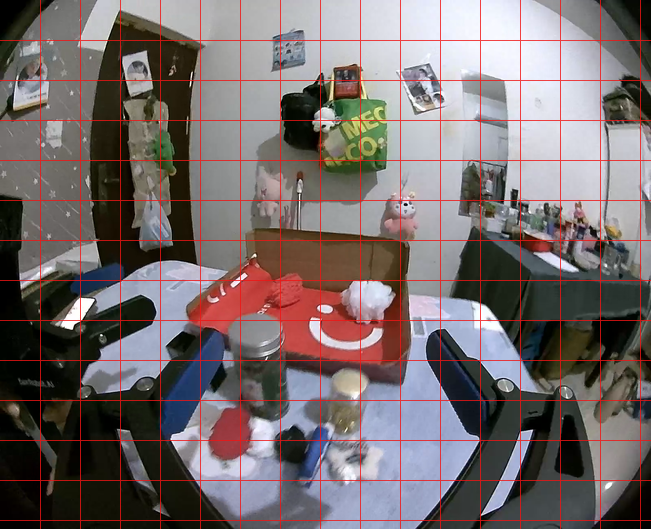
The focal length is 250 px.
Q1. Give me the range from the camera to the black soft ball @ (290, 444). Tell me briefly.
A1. I'd say 19.8 cm.

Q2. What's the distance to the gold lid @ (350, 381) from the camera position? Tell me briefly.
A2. 23.4 cm.

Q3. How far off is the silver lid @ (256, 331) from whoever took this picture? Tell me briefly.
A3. Estimated at 23.3 cm.

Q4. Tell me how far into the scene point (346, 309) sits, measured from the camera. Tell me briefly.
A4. I'd say 50.7 cm.

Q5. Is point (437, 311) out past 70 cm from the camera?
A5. No.

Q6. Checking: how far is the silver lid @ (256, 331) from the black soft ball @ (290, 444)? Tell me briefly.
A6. Estimated: 12.2 cm.

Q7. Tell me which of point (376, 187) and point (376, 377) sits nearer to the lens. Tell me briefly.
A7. I'd say point (376, 377).

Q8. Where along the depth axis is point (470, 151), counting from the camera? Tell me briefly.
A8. Around 111.0 cm.

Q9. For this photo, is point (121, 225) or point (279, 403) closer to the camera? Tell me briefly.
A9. That's point (279, 403).

